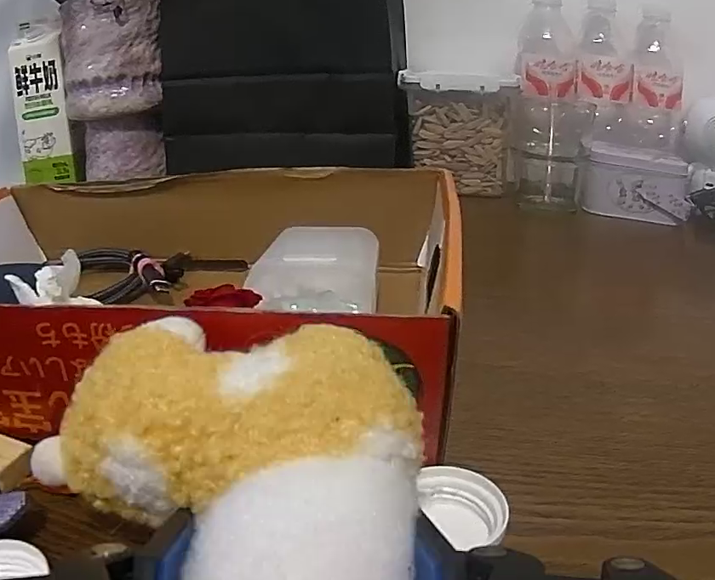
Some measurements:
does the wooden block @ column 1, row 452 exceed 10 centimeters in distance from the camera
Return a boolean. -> True
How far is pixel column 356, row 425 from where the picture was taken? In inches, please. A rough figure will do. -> 5
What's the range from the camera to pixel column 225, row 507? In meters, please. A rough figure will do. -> 0.12
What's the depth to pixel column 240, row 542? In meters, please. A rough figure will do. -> 0.11
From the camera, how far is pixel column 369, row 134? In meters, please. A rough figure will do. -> 0.63
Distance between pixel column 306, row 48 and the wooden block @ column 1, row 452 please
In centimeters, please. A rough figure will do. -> 51
